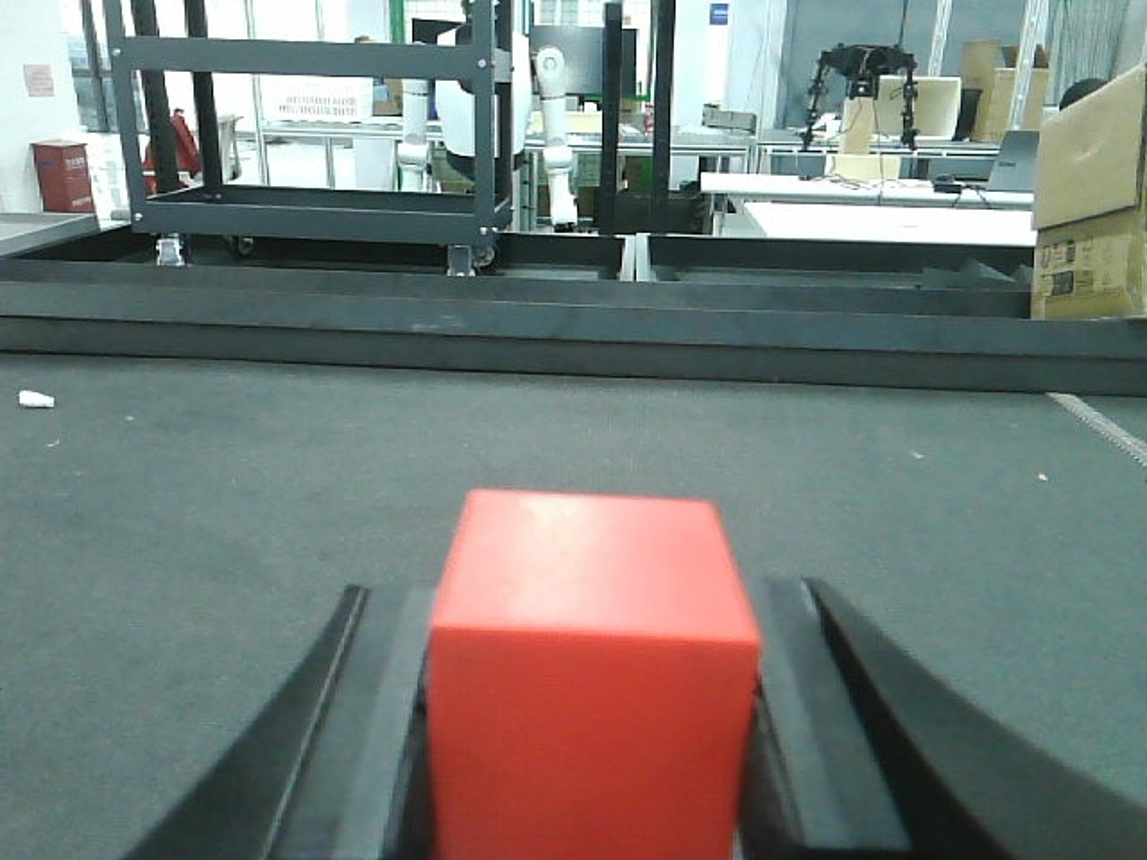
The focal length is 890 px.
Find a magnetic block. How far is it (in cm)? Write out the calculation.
Position in the image: (592, 674)
Edges: (427, 674), (757, 674)
Apparent size = 757 - 427 = 330 px
Physical size ≈ 3.4 cm
Depth = focal length * physical size / apparent size = 890 * 3.4 / 330 = 9.2 cm
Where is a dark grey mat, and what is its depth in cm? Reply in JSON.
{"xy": [271, 486], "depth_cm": 69.1}
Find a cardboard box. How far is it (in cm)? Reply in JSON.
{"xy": [1090, 199], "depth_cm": 95.0}
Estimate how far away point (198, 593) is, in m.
0.554
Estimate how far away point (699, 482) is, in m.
0.709
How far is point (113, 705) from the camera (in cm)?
45.9
